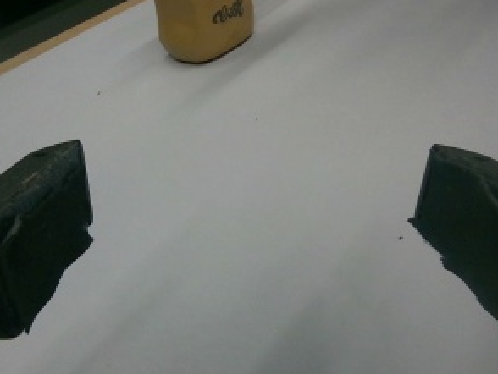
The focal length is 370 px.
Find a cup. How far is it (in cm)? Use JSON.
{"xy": [202, 12], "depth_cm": 27.8}
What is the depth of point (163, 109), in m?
0.267
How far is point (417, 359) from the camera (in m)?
0.121
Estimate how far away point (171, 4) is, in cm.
28.0
